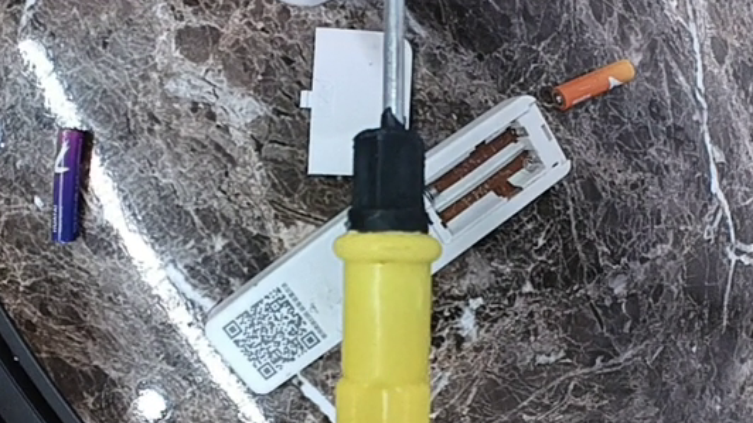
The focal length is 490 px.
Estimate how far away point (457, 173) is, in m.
0.177
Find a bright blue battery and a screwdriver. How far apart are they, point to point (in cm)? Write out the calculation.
Bright blue battery: pixel (71, 139), depth ≈ 14.9 cm
Screwdriver: pixel (388, 251), depth ≈ 7.9 cm
Difference across the image ≈ 12.4 cm
Depth difference = 14.9 - 7.9 = 7.0 cm
Total distance = √(difference across the image² + depth difference²) = √(12.4² + 7.0²) = 14.2 cm
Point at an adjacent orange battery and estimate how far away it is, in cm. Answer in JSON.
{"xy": [596, 82], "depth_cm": 17.9}
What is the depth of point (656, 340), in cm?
22.7
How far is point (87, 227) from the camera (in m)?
0.165
